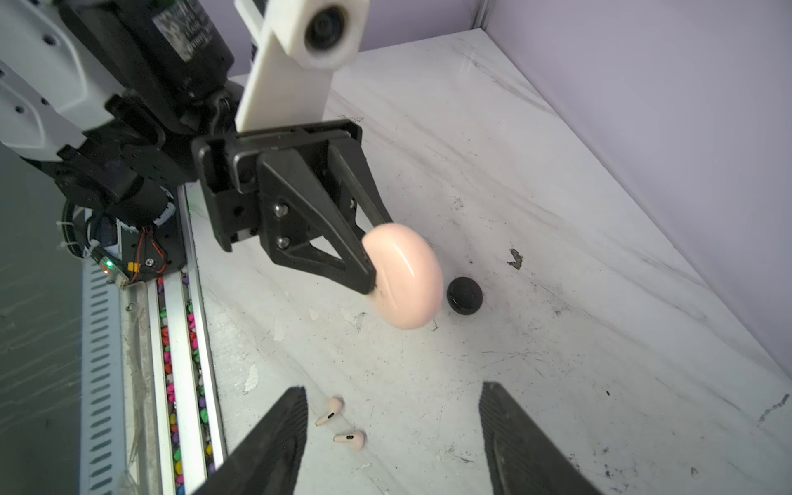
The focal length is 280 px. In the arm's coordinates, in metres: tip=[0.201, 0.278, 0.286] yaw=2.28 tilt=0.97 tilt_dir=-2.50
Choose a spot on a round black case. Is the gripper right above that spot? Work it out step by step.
Round black case: at (464, 295)
Going straight down, the gripper lands at: (368, 400)
Offset right in the picture ≈ 0.127 m
Offset up in the picture ≈ 0.117 m
Picture right, in the arm's axes = (cos(yaw), sin(yaw)) = (cos(2.28), sin(2.28)) = (-0.651, 0.759)
Picture up, in the arm's axes = (-sin(yaw), cos(yaw)) = (-0.759, -0.651)
Move = offset right × picture right + offset up × picture up = 0.127 × (-0.651, 0.759) + 0.117 × (-0.759, -0.651) = (-0.171, 0.020) m
Target = tip + move = (0.201, 0.278) + (-0.171, 0.020) = (0.030, 0.298) m
Distance to move = √((-0.171)² + 0.020²) = 0.172 m
Lined up (within 0.02 m)? 0.172 ≥ 0.02, so no
